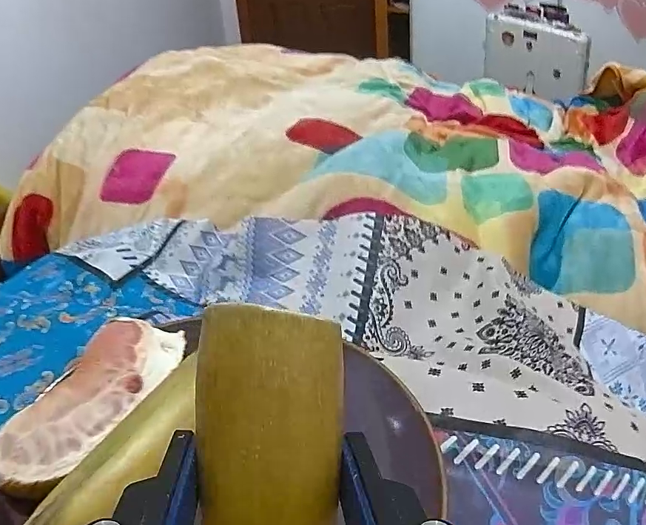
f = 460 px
Which would the camera see as farther away: the spot at (469,330) or the spot at (213,468)? Answer: The spot at (469,330), by depth.
Work out how far the spot at (411,457) is from the camera's viewpoint. Measure in centimetres. Answer: Its depth is about 16.5 centimeters.
What is the distance between the camera and the spot at (83,90) (centimetres)? Answer: Depth: 149.4 centimeters.
